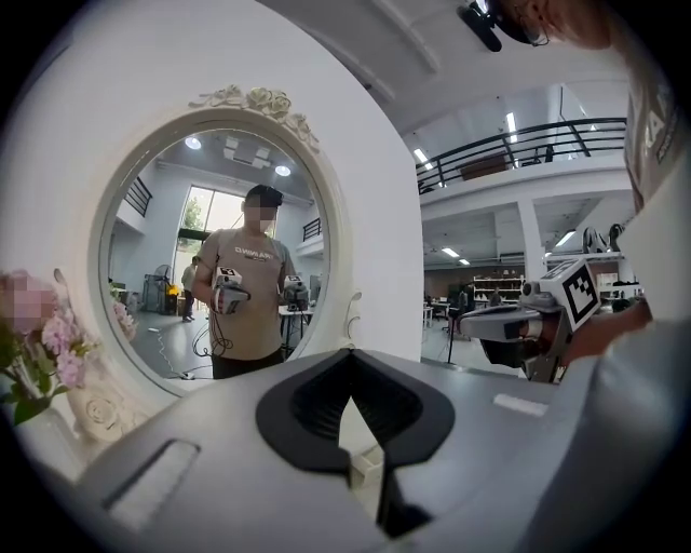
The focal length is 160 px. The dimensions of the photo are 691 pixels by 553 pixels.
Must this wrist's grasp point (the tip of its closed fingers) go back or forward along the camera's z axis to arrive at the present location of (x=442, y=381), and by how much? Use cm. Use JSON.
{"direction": "back", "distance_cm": 5.8}

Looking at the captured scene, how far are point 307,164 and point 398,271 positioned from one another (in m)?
0.46

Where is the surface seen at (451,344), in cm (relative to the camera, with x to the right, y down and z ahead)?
(178.4, 122.8, 238.5)

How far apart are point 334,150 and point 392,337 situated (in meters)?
0.61

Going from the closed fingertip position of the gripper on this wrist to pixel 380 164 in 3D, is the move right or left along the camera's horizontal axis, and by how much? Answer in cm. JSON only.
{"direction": "right", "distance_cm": 11.8}

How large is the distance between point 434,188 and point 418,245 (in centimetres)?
253.1

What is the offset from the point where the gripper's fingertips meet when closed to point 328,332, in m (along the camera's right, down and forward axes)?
(-0.048, 0.072, 0.219)

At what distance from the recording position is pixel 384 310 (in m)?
0.51

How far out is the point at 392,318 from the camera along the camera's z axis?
1.793ft

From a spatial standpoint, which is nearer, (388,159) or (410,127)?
(388,159)

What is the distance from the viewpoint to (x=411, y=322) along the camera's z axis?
2.215 ft

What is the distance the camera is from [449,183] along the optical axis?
235.1 cm

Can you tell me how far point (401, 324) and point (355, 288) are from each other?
324 millimetres

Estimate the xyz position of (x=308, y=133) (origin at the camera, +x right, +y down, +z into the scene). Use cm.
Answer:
(-9.1, -32.0, 30.1)

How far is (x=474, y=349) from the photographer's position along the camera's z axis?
9.098 feet

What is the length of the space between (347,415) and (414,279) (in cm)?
58.3

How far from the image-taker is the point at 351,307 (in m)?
0.38

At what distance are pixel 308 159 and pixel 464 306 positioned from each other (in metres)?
3.02

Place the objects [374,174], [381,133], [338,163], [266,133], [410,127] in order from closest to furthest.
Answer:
[266,133]
[338,163]
[374,174]
[381,133]
[410,127]

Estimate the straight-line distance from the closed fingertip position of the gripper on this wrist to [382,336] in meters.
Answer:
0.43

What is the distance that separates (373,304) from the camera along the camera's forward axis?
1.517ft

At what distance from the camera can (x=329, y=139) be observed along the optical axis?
36.5 centimetres

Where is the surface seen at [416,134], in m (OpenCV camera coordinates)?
(1.791, -3.624, 3.318)

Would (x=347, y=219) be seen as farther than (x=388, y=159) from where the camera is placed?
No

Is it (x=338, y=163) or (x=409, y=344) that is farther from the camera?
(x=409, y=344)

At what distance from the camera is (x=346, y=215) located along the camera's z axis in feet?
1.21

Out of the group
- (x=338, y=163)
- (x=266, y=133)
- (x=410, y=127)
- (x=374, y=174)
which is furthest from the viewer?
(x=410, y=127)
